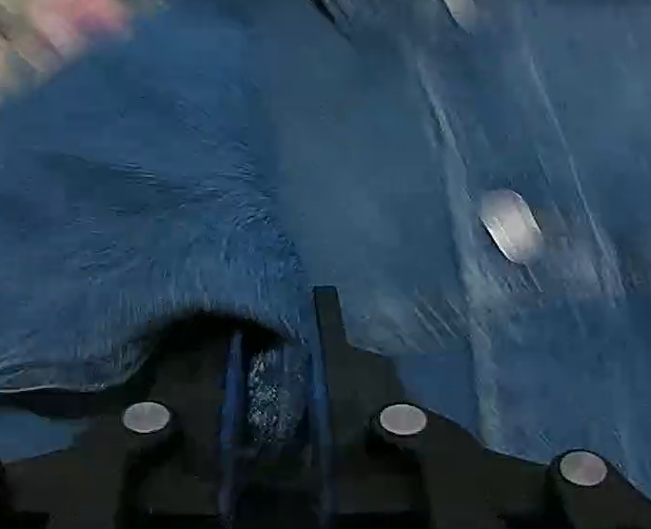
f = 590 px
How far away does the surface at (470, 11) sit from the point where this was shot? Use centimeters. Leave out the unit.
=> 20.5
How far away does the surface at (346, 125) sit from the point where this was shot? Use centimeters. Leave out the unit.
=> 19.8
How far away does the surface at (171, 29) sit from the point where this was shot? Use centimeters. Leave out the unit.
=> 19.8
